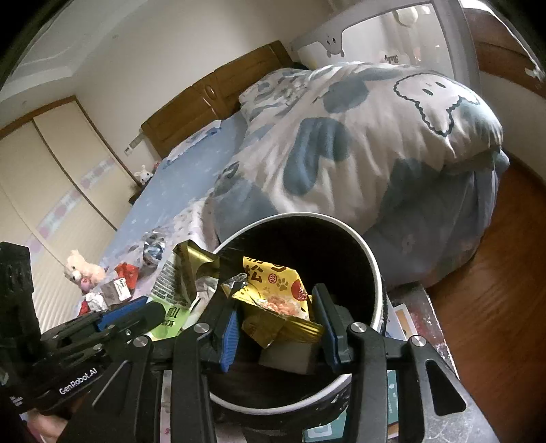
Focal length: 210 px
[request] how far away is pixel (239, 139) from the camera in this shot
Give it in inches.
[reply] 40.2
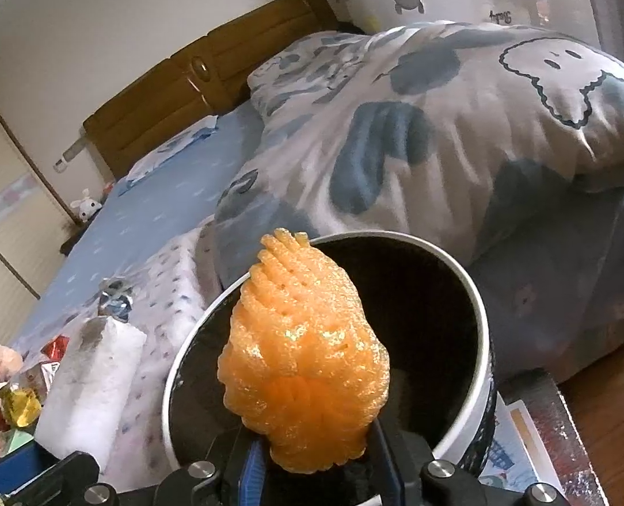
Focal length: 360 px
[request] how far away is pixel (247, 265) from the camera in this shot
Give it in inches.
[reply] 13.6
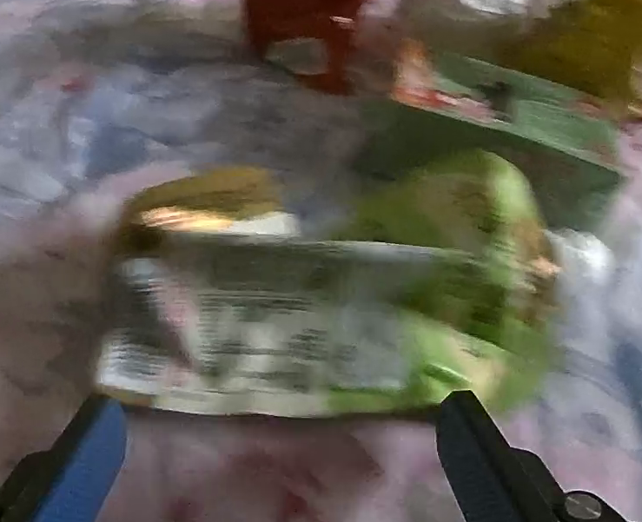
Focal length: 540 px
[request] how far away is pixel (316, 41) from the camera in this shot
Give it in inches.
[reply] 8.1
